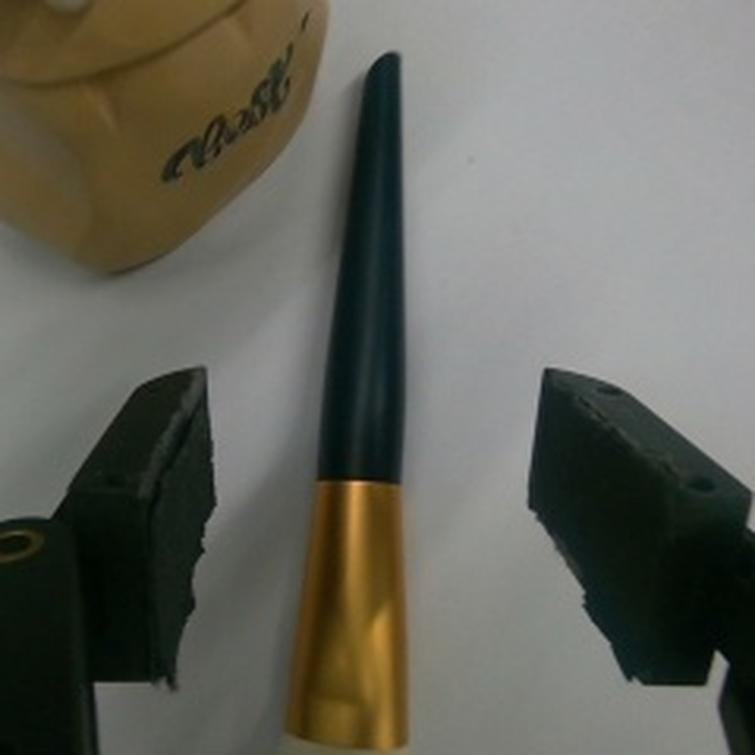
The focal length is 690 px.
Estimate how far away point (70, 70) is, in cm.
9.4
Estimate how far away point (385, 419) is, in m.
0.134
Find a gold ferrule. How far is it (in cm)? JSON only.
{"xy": [350, 659], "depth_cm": 12.1}
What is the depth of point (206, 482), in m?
0.097
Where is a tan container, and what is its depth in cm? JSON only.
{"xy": [117, 108], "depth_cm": 10.4}
